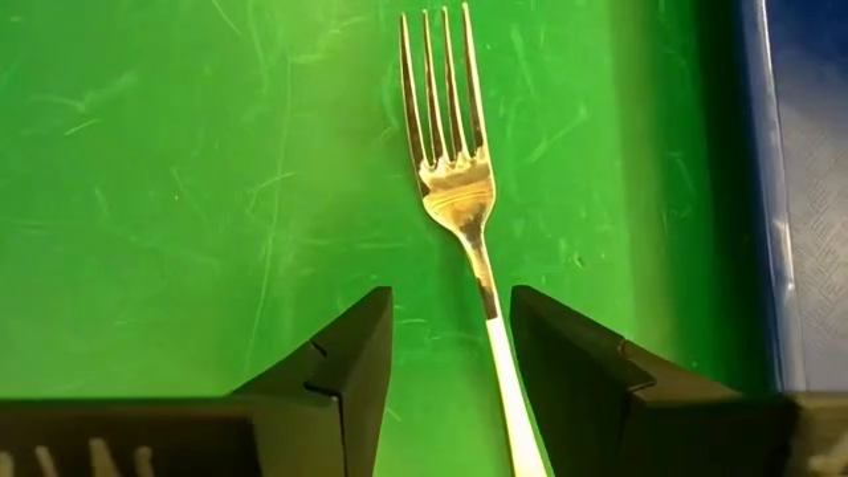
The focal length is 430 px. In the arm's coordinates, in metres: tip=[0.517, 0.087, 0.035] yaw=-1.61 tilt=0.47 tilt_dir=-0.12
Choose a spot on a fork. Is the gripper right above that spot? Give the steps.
Fork: pixel (457, 199)
Spot straight below the gripper: (452, 303)
Error right in the image ≈ 0.002 m
Error up in the image ≈ 0.033 m
Image right, in the arm's axes = (cos(yaw), sin(yaw)) = (cos(-1.61), sin(-1.61)) = (-0.039, -0.999)
Image up, in the arm's axes = (-sin(yaw), cos(yaw)) = (0.999, -0.039)
Move = error right × image right + error up × image up = 0.002 × (-0.039, -0.999) + 0.033 × (0.999, -0.039) = (0.033, -0.003) m
New position = tip + move = (0.517, 0.087) + (0.033, -0.003) = (0.550, 0.084) m
Length of the move = √(0.033² + (-0.003)²) = 0.033 m
Lined up (within 0.02 m)? 0.033 ≥ 0.02, so no
